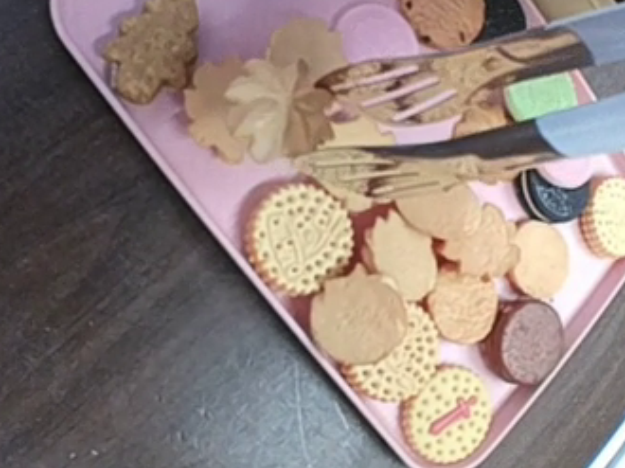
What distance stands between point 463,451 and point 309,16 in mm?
225

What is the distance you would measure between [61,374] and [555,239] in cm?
25.3

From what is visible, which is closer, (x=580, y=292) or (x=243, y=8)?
(x=243, y=8)

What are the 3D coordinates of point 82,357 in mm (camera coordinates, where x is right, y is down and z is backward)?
(-95, 52, -250)

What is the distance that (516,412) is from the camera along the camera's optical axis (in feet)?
1.011

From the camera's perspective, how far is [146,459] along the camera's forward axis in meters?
0.256

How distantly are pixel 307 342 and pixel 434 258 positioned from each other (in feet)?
0.236

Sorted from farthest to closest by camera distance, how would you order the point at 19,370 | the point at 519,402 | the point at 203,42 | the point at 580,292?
1. the point at 580,292
2. the point at 519,402
3. the point at 203,42
4. the point at 19,370

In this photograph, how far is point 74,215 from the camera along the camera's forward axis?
253mm

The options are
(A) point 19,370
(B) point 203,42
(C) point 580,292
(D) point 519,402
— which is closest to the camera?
(A) point 19,370

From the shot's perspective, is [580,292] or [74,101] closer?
[74,101]

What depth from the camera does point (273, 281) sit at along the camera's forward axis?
26.7 centimetres

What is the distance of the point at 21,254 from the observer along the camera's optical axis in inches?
9.61

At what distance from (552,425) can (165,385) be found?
0.214 m

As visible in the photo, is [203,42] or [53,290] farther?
[203,42]

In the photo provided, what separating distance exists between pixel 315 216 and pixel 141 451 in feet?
0.414

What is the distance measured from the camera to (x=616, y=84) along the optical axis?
1.210ft

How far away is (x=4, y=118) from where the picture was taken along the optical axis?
9.61 inches

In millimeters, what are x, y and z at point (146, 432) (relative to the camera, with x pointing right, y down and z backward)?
(-70, 85, -257)

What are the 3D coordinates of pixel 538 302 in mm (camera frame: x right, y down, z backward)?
(114, 35, -308)

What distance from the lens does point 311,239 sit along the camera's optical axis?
273mm

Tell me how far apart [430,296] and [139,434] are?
0.146m

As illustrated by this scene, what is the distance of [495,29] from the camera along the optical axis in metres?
0.313
